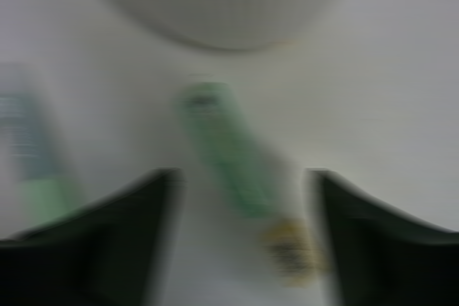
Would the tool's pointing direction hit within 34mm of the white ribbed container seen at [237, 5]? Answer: No
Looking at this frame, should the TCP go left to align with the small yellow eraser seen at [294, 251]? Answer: No
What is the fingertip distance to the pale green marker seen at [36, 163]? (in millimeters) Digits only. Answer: 132
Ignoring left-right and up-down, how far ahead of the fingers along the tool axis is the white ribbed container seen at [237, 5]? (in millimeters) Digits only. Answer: 40
